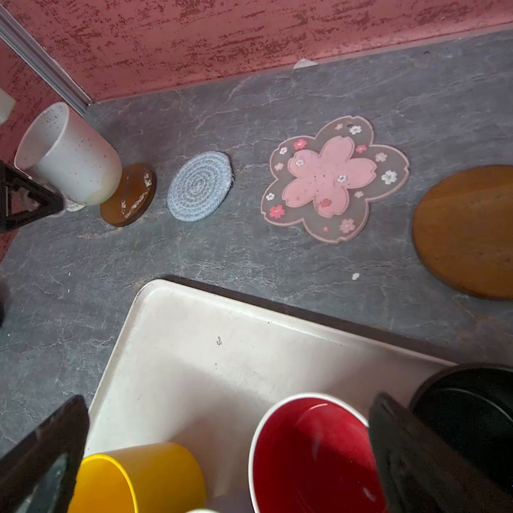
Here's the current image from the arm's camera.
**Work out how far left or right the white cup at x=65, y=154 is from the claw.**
187 mm to the left

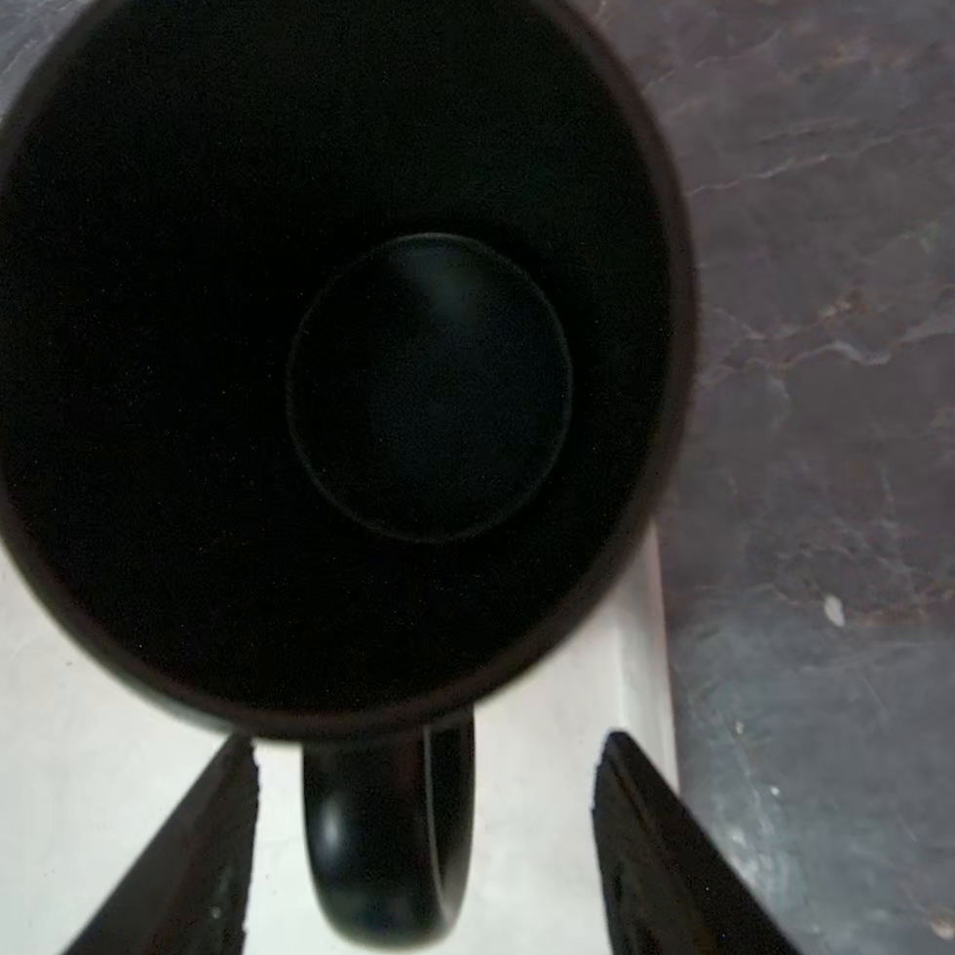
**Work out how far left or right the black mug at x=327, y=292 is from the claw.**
23 mm to the left

